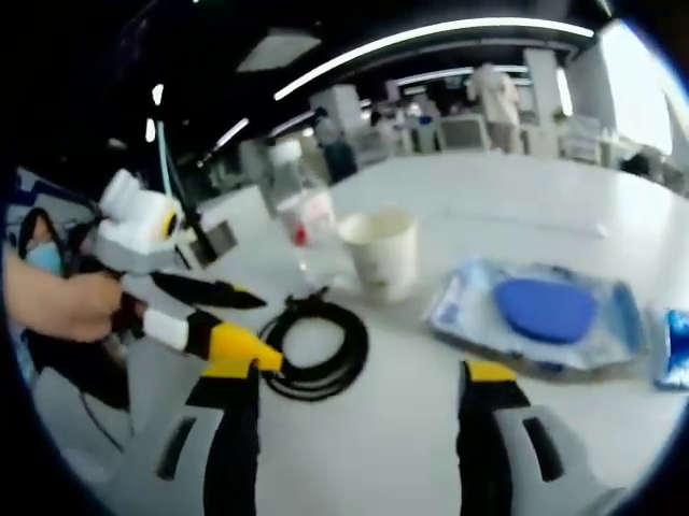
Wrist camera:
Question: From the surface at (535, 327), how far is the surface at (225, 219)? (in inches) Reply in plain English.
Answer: Approximately 78.5 inches.

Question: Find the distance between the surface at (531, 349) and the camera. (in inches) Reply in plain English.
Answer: 4.8 inches, roughly.

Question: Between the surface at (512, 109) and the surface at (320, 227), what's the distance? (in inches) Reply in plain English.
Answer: About 101.8 inches apart.

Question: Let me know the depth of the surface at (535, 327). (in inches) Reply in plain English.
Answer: The surface at (535, 327) sits about 5.2 inches away.

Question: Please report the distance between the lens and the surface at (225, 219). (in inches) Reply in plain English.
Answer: 65.3 inches from the camera.

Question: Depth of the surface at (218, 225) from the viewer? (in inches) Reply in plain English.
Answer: Around 65.1 inches.

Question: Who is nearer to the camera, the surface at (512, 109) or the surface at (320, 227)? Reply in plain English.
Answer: That's the surface at (320, 227).

